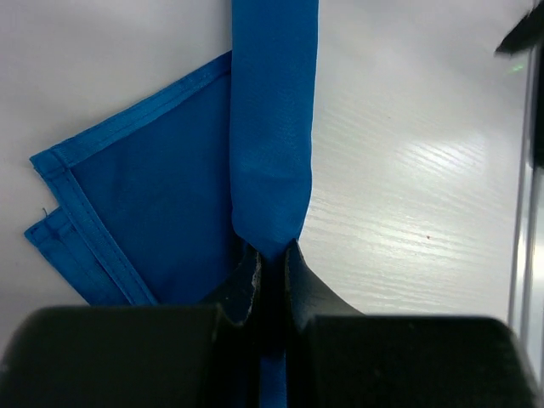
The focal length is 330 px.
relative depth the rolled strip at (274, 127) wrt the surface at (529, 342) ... -10.7cm
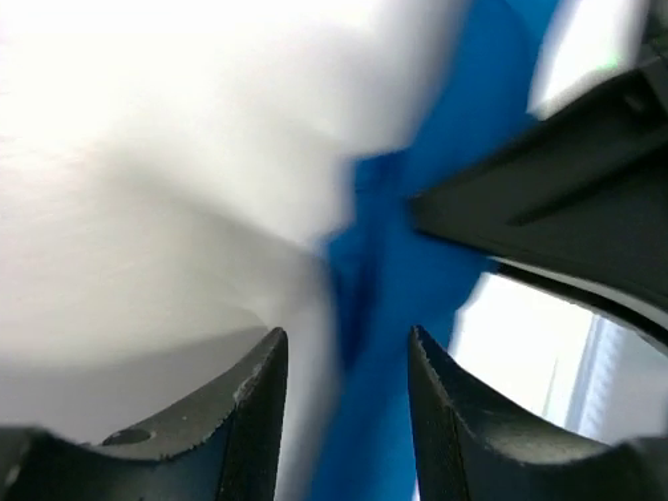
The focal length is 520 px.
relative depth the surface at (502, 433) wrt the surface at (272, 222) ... -6.9cm
